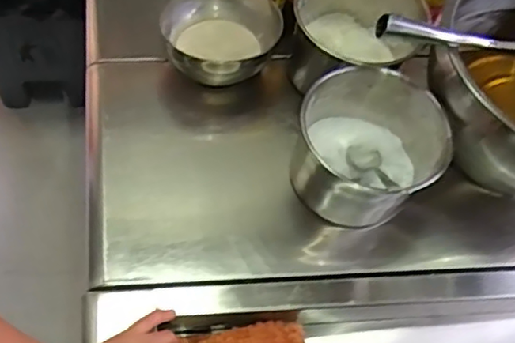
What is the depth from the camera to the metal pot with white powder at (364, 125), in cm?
63.7
